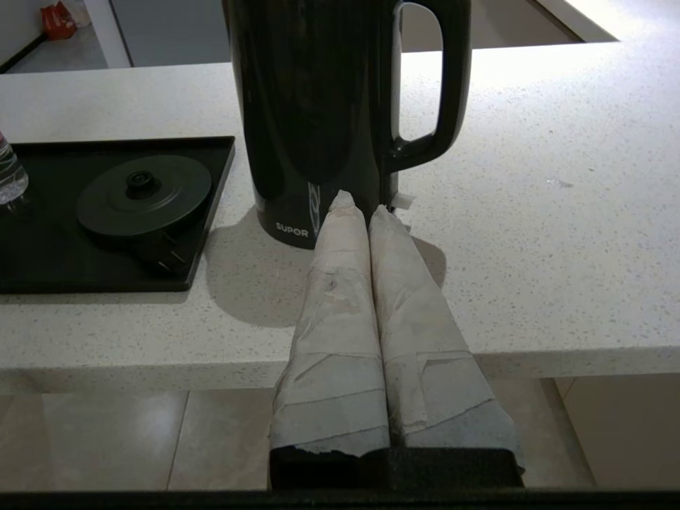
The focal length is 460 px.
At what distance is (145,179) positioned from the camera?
0.464 meters

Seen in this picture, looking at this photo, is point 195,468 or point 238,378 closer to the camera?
point 238,378

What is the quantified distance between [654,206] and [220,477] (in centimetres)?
104.6

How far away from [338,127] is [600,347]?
0.824 ft

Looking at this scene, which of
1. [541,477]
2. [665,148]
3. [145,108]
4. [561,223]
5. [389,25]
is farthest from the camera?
[541,477]

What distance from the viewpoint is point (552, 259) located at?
1.313ft

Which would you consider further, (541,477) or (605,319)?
(541,477)

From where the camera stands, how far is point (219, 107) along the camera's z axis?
25.21 inches

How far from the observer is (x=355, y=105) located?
0.325 metres

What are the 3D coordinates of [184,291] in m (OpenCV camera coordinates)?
(-0.132, 0.031, 0.384)

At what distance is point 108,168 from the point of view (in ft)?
1.749

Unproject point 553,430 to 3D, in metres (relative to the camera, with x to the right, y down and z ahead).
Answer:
(0.492, 0.405, 1.059)

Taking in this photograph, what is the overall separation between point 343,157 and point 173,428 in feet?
3.512

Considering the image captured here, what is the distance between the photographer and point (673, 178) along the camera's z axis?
1.571 feet

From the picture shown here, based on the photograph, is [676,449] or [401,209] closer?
[401,209]

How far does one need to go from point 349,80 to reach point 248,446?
103.9 centimetres

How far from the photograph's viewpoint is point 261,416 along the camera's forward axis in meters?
1.185

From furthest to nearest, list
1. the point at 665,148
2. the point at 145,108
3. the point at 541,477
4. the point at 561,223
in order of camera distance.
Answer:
the point at 541,477
the point at 145,108
the point at 665,148
the point at 561,223

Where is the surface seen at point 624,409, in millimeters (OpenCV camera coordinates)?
(533, 289, 863)

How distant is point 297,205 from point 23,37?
12.389ft

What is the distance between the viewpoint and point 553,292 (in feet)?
1.230

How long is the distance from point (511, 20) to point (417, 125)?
0.929 m

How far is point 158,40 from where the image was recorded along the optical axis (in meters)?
1.743
